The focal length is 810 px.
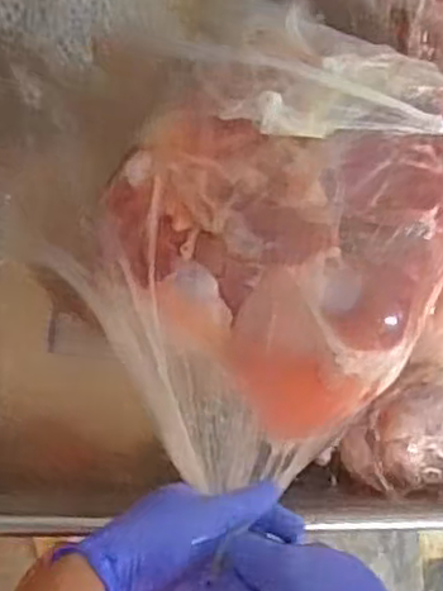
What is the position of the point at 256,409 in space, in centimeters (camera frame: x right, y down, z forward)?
(2.6, 8.6, 61.1)

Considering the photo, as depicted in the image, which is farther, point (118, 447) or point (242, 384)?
point (118, 447)

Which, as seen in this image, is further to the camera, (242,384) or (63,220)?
(63,220)

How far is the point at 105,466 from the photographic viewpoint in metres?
0.761

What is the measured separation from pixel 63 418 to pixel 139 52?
0.336m

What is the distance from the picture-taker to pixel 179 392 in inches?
23.20

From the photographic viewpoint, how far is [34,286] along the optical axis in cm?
73.4

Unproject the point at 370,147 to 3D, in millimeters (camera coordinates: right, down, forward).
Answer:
(125, -124, 674)

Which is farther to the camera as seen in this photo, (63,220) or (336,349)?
(63,220)

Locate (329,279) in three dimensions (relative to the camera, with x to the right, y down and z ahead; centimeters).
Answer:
(8.6, -1.3, 64.1)

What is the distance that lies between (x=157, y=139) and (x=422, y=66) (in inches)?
9.65

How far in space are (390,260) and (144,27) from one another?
0.981ft

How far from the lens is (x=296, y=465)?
1.925ft

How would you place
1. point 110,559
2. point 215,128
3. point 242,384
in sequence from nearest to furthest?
point 110,559, point 242,384, point 215,128

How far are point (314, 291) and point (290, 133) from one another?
0.439 ft

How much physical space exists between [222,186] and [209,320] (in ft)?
0.372

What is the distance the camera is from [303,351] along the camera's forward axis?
62.3 cm

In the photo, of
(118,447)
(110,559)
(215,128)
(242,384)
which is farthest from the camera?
(118,447)

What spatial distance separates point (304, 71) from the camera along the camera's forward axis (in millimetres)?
691

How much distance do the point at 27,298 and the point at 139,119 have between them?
0.187 m

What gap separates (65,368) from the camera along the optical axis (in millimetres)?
758

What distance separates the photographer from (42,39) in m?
0.713

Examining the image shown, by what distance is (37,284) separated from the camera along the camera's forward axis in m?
0.735
